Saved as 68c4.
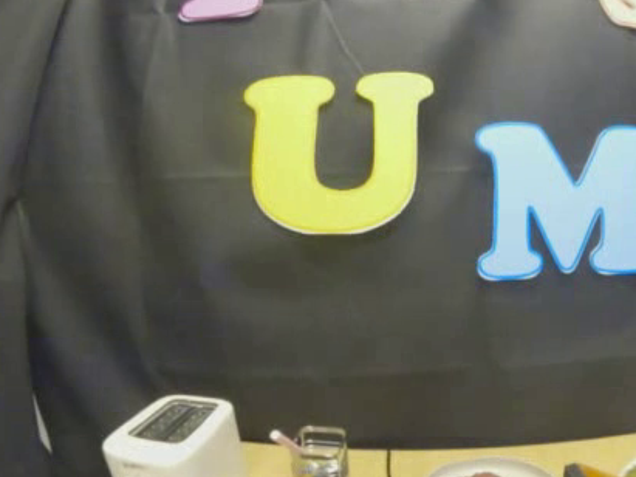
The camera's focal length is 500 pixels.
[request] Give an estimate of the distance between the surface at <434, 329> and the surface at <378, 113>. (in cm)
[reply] ~46.6 cm
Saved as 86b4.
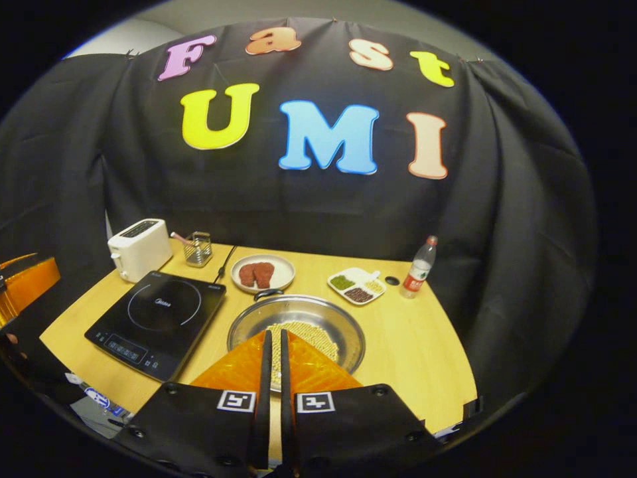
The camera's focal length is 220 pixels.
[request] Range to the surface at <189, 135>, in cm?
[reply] ~63.8 cm
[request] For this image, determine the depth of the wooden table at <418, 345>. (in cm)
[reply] ~43.8 cm
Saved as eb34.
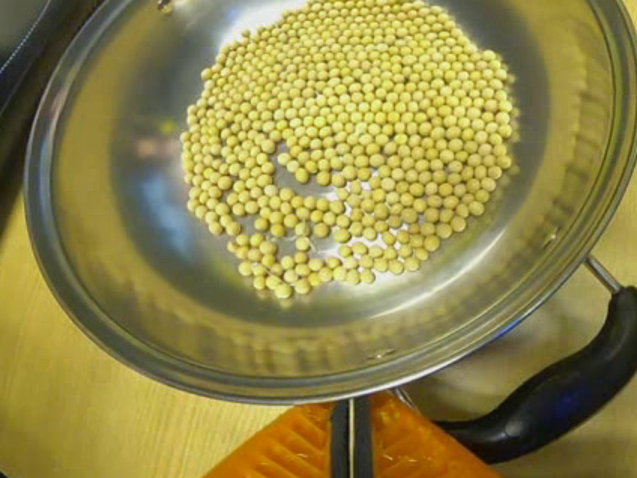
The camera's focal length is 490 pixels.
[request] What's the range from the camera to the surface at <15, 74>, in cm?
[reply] ~28.3 cm
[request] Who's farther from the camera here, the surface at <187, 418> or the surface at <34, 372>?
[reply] the surface at <34, 372>
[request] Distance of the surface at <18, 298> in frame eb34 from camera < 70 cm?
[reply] yes
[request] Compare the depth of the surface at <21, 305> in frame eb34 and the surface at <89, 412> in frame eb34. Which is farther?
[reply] the surface at <21, 305> in frame eb34
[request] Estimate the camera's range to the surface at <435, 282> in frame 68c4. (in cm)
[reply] ~87.8 cm
